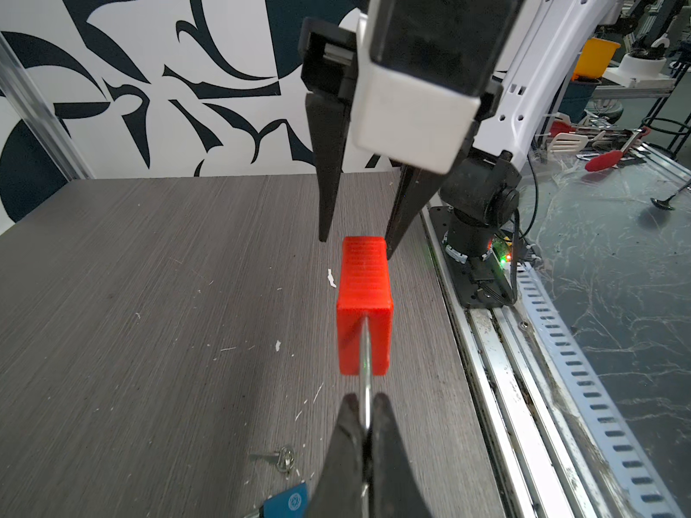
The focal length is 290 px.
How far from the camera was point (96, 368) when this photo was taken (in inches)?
13.54

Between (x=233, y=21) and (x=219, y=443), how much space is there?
59.7cm

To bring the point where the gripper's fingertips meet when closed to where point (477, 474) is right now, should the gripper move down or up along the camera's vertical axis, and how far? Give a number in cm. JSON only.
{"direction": "down", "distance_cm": 12.9}

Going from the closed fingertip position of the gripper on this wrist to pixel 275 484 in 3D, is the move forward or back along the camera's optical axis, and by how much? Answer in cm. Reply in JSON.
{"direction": "forward", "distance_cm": 16.4}

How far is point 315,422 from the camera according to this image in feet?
0.950

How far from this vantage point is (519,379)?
30.8 cm

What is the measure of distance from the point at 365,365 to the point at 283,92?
0.612 m

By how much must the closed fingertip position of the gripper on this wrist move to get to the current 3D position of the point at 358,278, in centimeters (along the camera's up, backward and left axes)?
(4.0, -1.7, 0.0)

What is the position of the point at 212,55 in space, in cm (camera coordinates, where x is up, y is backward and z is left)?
(35.3, -54.0, 24.5)

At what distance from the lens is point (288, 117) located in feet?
2.013

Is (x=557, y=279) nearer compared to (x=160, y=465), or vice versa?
(x=160, y=465)

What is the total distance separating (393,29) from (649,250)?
1.885ft

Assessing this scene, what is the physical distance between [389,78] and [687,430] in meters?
0.412

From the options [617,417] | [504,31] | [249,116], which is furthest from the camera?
[249,116]

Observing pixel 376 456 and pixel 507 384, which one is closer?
pixel 376 456

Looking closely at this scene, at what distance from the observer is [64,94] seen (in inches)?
23.07

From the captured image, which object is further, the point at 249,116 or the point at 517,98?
the point at 249,116

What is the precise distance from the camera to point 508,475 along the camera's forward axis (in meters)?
0.252

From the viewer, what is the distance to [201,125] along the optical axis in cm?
62.5

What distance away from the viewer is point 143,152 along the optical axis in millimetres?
663

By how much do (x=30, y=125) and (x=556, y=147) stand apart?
1.096 metres

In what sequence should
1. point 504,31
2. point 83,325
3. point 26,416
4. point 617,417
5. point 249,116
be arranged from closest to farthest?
1. point 504,31
2. point 617,417
3. point 26,416
4. point 83,325
5. point 249,116

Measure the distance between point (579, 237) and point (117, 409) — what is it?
64.2 cm

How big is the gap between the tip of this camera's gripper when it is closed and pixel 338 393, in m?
0.228

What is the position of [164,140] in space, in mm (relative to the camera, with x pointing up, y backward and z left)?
(242, -645, 390)

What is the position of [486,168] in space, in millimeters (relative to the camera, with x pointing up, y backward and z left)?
(98, -324, -165)

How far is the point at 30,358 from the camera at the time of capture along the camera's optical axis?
358mm
